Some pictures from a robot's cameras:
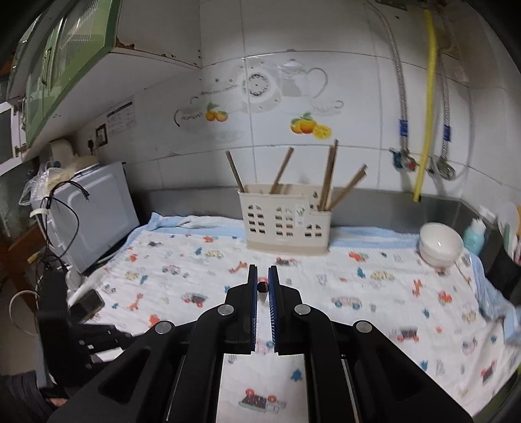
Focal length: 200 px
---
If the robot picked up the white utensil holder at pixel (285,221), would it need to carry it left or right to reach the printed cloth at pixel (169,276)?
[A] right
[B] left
B
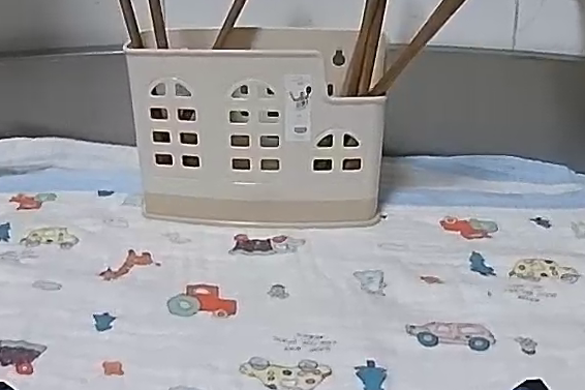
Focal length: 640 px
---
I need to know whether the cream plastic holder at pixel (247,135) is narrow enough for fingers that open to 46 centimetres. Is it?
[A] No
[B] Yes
B
